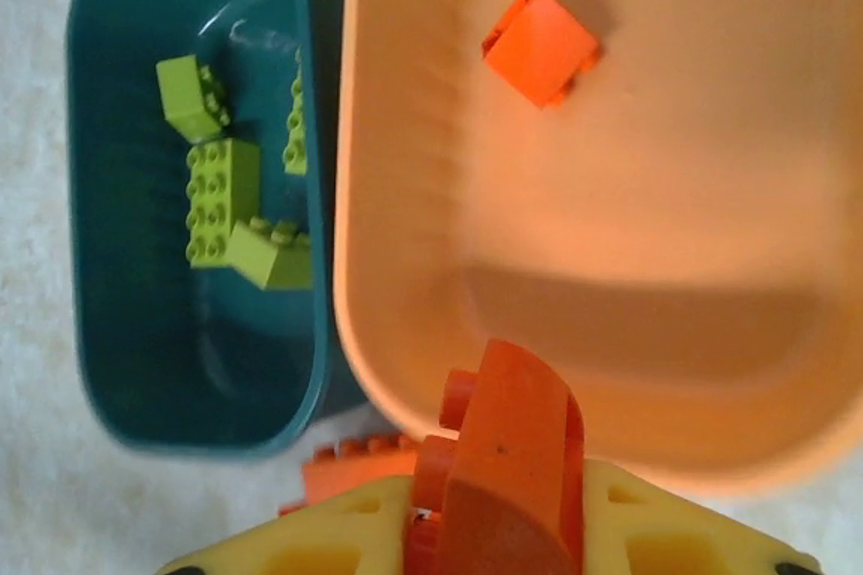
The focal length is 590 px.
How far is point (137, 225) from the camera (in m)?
0.31
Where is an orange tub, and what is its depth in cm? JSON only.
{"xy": [697, 232], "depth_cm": 20.4}
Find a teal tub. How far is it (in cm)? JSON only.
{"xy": [201, 363], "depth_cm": 32.2}
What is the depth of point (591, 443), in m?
0.17
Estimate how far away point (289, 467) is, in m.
0.30
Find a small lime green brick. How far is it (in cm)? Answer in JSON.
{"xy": [191, 93], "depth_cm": 29.7}
